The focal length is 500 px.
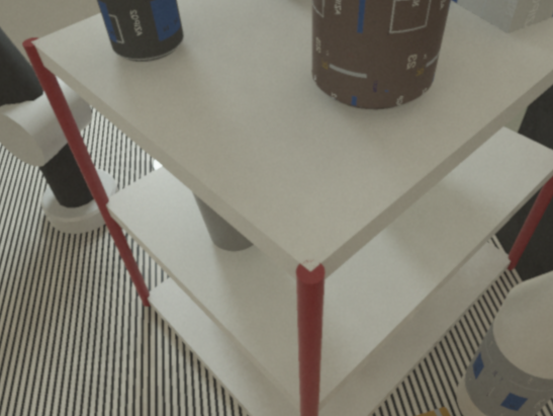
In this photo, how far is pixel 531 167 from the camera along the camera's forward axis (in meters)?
0.53

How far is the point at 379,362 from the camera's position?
580mm

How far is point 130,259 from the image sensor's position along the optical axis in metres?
0.59

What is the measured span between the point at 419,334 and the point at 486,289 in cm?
12.5

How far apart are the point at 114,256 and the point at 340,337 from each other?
0.43m

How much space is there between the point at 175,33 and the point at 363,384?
0.42m

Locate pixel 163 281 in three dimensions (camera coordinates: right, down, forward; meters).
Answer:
(-0.150, 0.098, 0.668)

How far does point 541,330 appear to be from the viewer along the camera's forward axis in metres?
0.40

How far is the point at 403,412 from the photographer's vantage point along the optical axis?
559mm

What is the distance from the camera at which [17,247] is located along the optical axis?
0.74m

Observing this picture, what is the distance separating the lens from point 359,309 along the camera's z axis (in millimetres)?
423

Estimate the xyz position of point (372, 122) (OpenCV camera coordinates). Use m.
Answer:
(0.058, -0.051, 0.303)

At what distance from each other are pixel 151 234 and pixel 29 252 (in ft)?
1.13

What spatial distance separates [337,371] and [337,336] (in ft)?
0.10

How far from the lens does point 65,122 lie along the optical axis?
1.431ft

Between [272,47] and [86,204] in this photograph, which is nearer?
[272,47]

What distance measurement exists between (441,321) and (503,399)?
0.14 meters

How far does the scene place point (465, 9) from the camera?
0.39 m

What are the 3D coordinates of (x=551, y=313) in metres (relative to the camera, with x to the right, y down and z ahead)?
(0.212, 0.081, 0.390)
